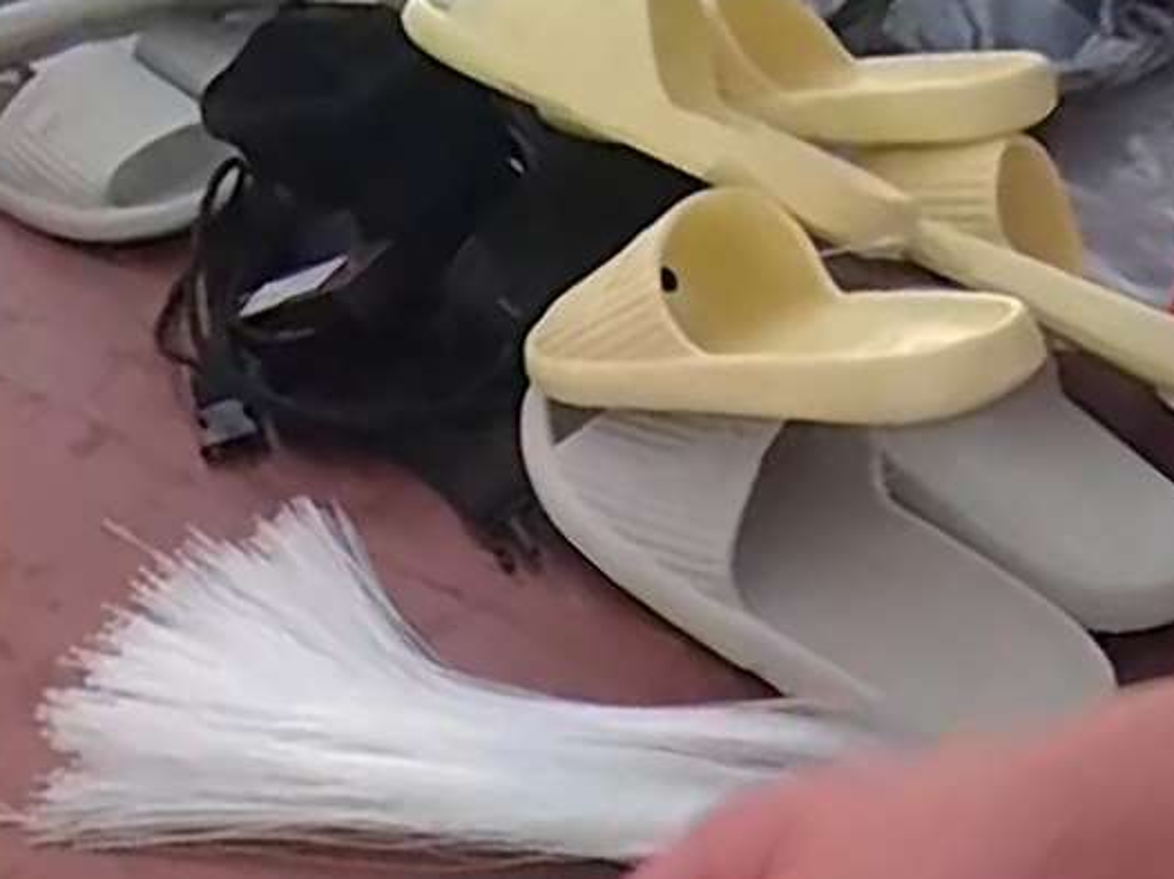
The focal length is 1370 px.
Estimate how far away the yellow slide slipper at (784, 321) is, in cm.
51.7
